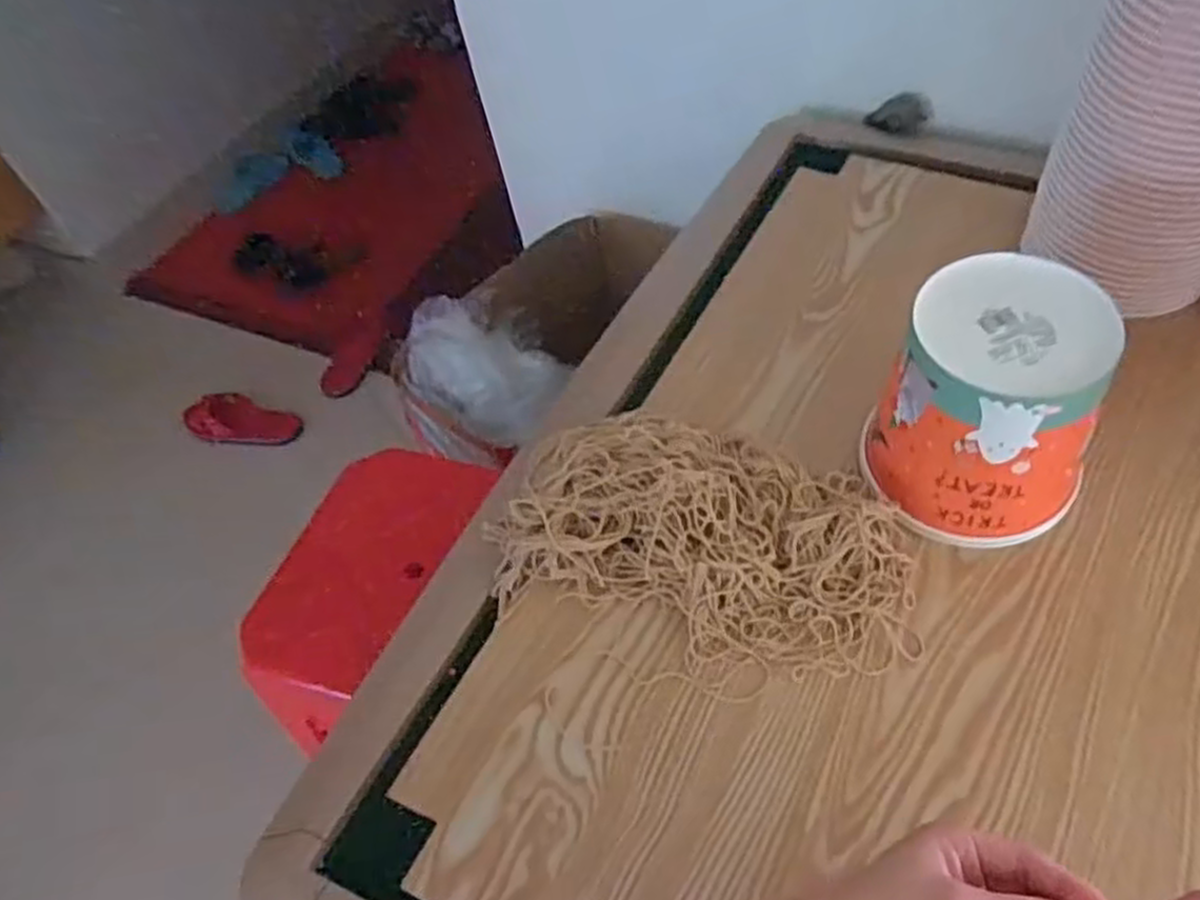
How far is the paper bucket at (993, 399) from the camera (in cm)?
56.7
